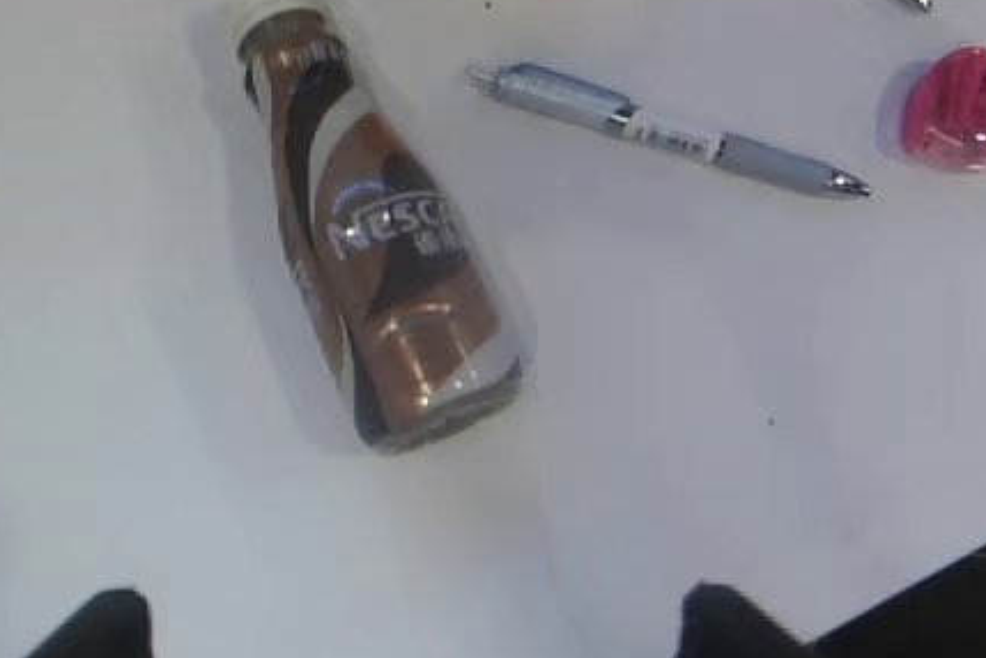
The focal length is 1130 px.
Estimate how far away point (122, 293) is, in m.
0.407
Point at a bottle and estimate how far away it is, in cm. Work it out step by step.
Pixel: (419, 343)
Edges: (282, 237), (427, 173)
Size in pixels = √((427 − 282)² + (237 − 173)²) = 158 px
Real size ≈ 5.1 cm
Distance from the camera = focal length × real size ÷ size in pixels = 1130 × 5.1 ÷ 158 = 36.5 cm
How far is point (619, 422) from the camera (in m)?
0.397
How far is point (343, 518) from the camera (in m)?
0.394
